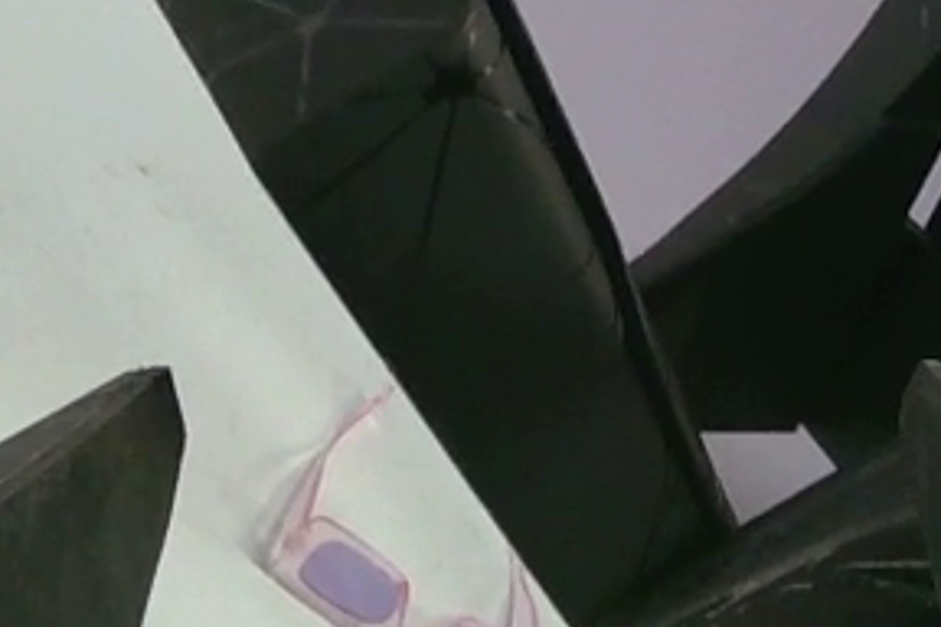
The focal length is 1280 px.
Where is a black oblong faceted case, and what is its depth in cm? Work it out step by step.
Position in the image: (338, 8)
Endpoints: (351, 308), (585, 172)
Size in the image = √((585 − 351)² + (308 − 172)²) = 271 px
Real size ≈ 3.0 cm
Distance = focal length × real size ÷ size in the image = 1280 × 3.0 ÷ 271 = 14.2 cm
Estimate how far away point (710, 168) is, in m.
0.884
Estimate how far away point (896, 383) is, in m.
0.247
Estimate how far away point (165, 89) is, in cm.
82.3
